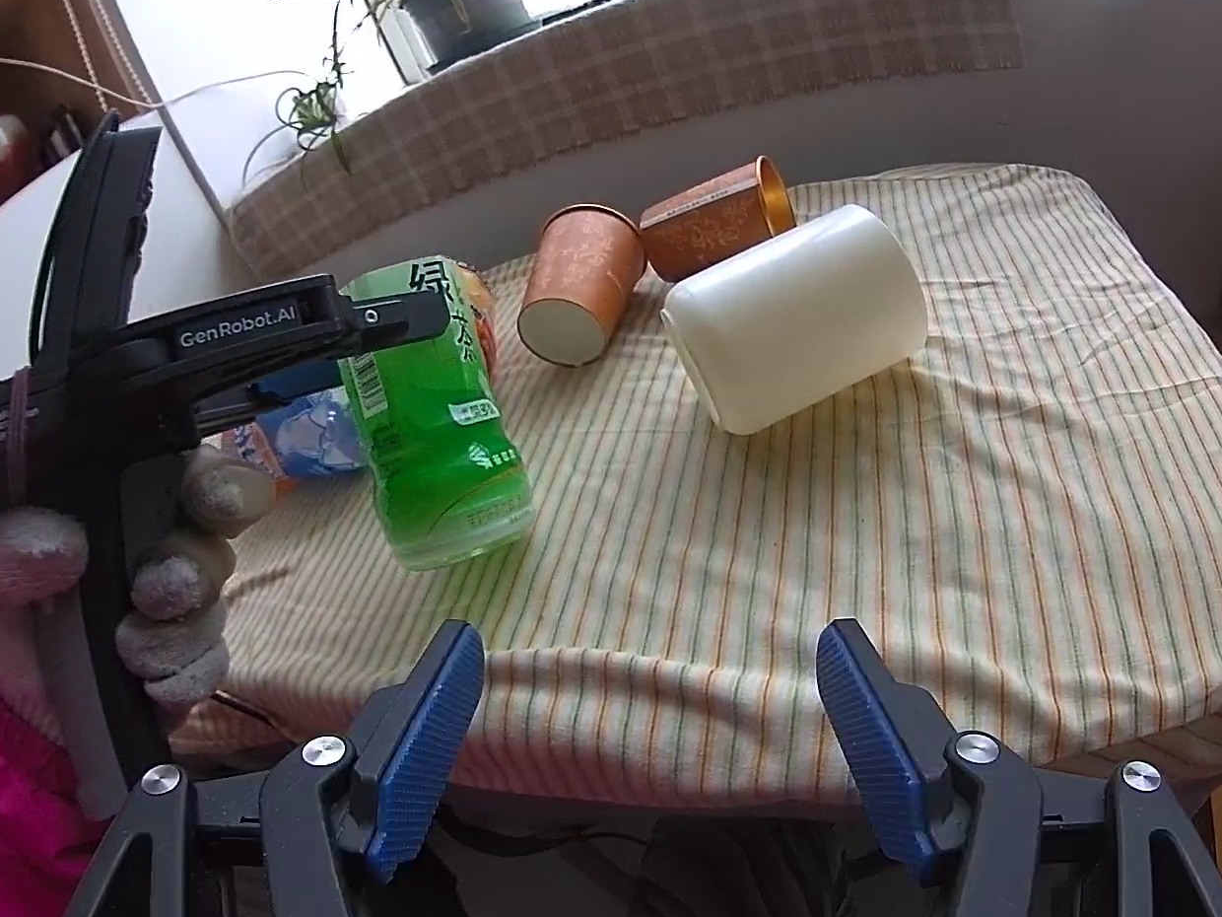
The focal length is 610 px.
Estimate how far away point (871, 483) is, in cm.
22.1
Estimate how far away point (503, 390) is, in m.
0.359
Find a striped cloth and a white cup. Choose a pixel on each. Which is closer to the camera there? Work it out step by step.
Striped cloth: pixel (1069, 532), depth ≈ 17.2 cm
White cup: pixel (812, 311), depth ≈ 21.8 cm
Comparison: 17.2 < 21.8
Closer: striped cloth
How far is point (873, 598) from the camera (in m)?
0.187
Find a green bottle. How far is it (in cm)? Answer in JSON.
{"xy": [451, 488], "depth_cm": 22.1}
